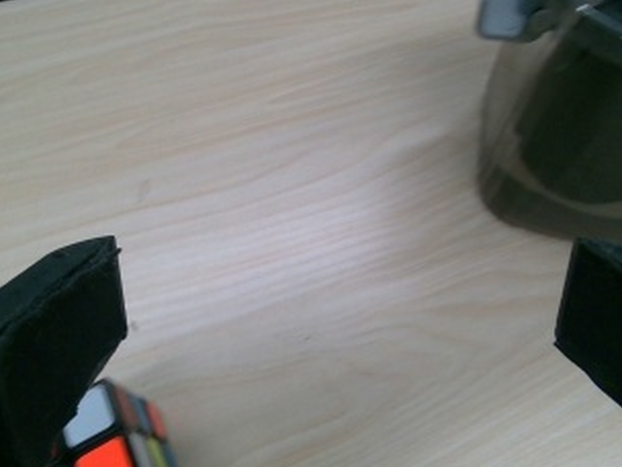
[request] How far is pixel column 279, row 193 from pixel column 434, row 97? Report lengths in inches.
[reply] 5.1
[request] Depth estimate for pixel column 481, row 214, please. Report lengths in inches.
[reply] 10.1
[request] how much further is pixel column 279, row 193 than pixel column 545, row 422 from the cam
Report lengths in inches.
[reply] 2.2
